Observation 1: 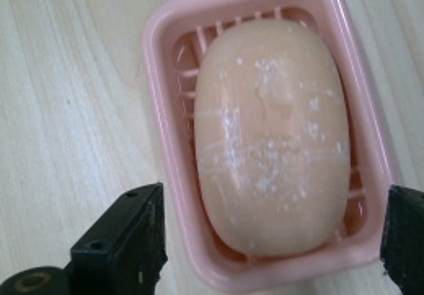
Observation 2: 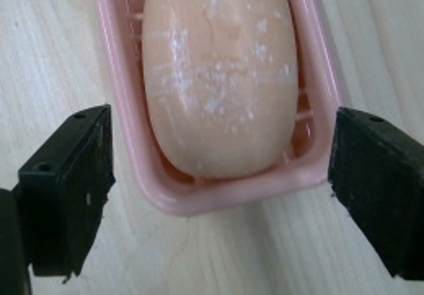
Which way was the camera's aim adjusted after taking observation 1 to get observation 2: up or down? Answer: down
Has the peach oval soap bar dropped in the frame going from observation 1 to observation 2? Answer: no
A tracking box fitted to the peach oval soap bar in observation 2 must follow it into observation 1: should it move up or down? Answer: down
